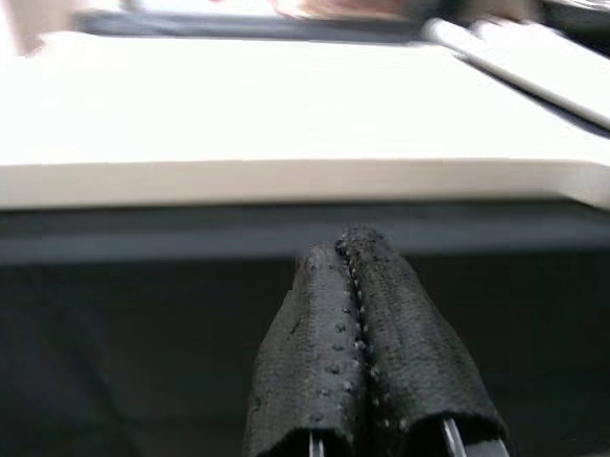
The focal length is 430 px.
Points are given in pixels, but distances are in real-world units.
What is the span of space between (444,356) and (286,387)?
23 millimetres

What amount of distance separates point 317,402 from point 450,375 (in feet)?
0.061

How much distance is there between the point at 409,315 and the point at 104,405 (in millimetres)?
311

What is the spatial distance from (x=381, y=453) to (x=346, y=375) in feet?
0.038

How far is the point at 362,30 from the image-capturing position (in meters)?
0.805

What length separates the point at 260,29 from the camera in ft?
2.749

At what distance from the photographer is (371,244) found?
0.088 metres

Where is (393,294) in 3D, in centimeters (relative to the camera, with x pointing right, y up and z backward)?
(1.5, -1.1, -6.9)

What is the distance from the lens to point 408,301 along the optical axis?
0.068m

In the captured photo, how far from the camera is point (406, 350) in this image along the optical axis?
0.196 ft

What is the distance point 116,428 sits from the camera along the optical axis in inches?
12.73

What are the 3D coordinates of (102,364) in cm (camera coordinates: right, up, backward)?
(-13.3, -9.0, -28.1)

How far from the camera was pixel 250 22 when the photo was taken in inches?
33.62

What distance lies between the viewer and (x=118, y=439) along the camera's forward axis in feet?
1.091

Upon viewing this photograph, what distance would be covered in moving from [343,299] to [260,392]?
1.9 cm

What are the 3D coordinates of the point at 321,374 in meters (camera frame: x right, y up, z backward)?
(0.002, -0.020, -0.058)

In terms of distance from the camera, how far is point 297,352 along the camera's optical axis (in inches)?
2.46
